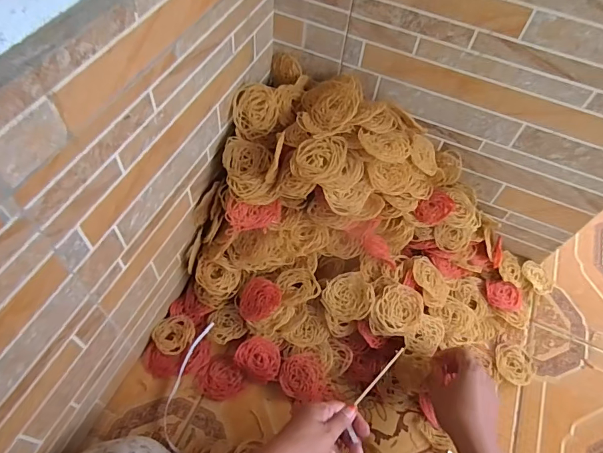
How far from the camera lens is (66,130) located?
0.294 metres

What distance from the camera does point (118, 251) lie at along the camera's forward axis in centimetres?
41.8

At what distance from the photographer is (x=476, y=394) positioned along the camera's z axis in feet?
1.507

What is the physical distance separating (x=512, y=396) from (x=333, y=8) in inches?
22.21

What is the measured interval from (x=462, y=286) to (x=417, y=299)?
0.441 ft

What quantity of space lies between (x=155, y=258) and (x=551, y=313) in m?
0.599

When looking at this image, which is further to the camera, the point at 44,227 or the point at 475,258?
the point at 475,258

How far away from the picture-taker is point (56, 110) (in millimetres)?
281

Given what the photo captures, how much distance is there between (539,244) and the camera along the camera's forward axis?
66.7 cm

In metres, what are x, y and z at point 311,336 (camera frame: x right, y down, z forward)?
(0.013, 0.148, 0.570)

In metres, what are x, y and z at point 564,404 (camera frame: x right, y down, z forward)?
(0.363, 0.246, 0.584)

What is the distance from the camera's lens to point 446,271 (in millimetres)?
623

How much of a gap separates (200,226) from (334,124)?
22.8 centimetres

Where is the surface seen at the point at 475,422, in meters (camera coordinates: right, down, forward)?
(0.180, 0.203, 0.437)

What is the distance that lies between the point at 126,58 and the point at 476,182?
0.505 metres

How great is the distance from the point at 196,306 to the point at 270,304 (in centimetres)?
11.7

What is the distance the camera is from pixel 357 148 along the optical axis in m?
0.498

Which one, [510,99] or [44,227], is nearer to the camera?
[44,227]

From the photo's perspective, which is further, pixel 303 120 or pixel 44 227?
pixel 303 120

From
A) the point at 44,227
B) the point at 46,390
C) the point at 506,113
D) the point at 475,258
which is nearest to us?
the point at 44,227

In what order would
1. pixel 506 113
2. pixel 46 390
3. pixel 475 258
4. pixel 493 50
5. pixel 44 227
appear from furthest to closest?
pixel 475 258 → pixel 506 113 → pixel 493 50 → pixel 46 390 → pixel 44 227

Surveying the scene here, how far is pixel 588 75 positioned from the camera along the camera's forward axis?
0.460 metres

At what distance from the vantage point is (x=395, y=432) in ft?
1.788
